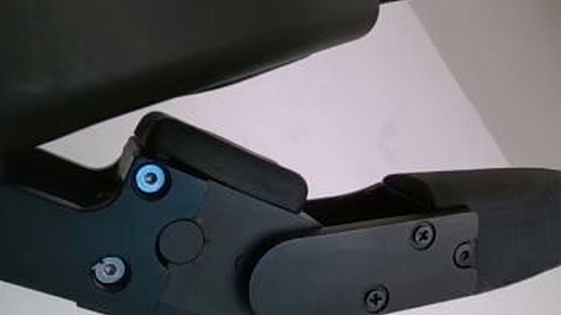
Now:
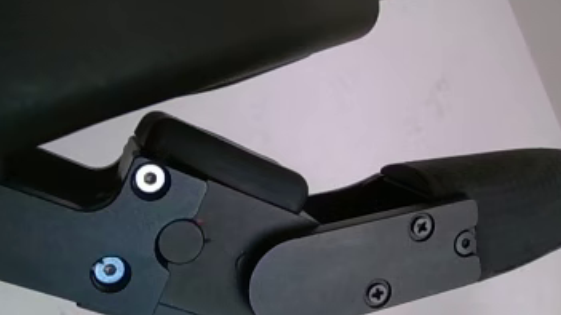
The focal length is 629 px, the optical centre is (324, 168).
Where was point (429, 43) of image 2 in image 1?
[372, 92]
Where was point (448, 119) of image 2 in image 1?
[401, 160]
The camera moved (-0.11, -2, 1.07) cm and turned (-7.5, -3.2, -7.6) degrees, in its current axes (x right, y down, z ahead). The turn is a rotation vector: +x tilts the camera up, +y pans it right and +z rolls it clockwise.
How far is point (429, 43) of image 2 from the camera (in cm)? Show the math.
Match in image 1: (372, 92)
Lens distortion: small
Corrected for the turn = (372, 92) rotated by (7.5, 3.2, 7.6) degrees = (425, 16)
Shift in y = 16 - 43 = -27 px
Pixels from centre = 16 - 168 = -152 px
Depth = (focal length * move down - pixels from centre * move ahead) / shift = (629 * (-2) - (-152) * 1.07) / (-27) = (-1258 - (-162.64)) / (-27) = -1095.36 / (-27) = 40.6 cm
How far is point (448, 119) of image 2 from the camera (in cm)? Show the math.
Match in image 1: (401, 160)
Lens distortion: small
Corrected for the turn = (401, 160) rotated by (7.5, 3.2, 7.6) degrees = (444, 90)
Shift in y = 90 - 119 = -29 px
Pixels from centre = 90 - 168 = -78 px
Depth = (focal length * move down - pixels from centre * move ahead) / shift = (629 * (-2) - (-78) * 1.07) / (-29) = (-1258 - (-83.46)) / (-29) = -1174.54 / (-29) = 40.5 cm
